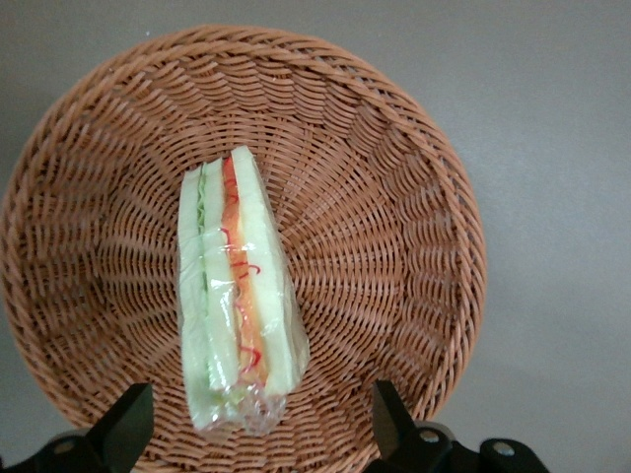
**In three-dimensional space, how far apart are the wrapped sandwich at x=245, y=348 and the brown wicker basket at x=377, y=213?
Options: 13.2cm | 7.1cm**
13.2cm

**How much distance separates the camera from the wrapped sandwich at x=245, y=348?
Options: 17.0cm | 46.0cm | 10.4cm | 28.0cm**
17.0cm

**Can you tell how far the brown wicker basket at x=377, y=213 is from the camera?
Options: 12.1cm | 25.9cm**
25.9cm

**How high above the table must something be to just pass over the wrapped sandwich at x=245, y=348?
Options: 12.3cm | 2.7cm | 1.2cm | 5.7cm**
12.3cm

